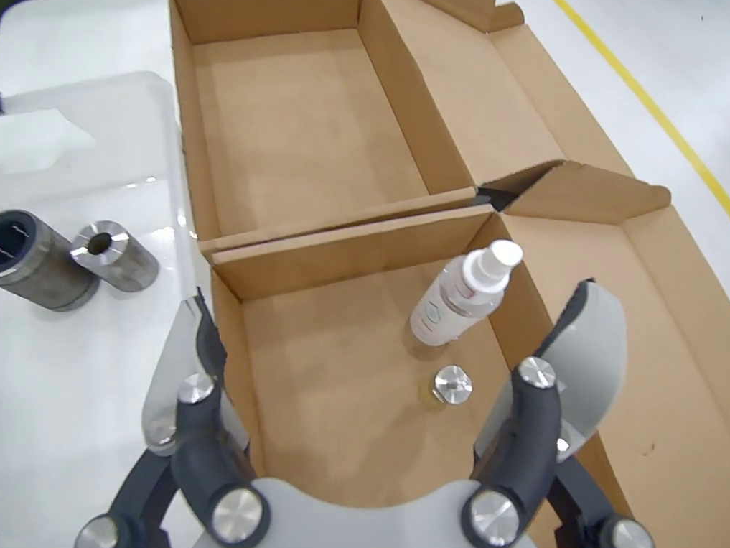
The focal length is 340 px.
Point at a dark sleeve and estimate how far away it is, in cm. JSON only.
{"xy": [24, 259], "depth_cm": 21.0}
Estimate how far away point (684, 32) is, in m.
1.960
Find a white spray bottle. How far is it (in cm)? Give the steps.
Location: (461, 304)
Edge pixels: (441, 272), (492, 312)
Size in the image = √((492 − 441)² + (312 − 272)²) = 65 px
Real size ≈ 3.9 cm
Depth = focal length × real size ÷ size in the image = 340 × 3.9 ÷ 65 = 20.4 cm
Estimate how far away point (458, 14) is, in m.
0.450
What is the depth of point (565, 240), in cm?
29.4
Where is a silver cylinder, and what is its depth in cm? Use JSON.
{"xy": [113, 253], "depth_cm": 23.9}
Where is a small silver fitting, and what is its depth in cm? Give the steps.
Location: (452, 383)
Edge pixels: (437, 372), (466, 400)
Size in the image = √((466 − 437)² + (400 − 372)²) = 40 px
Real size ≈ 2.7 cm
Depth = focal length × real size ÷ size in the image = 340 × 2.7 ÷ 40 = 23.0 cm
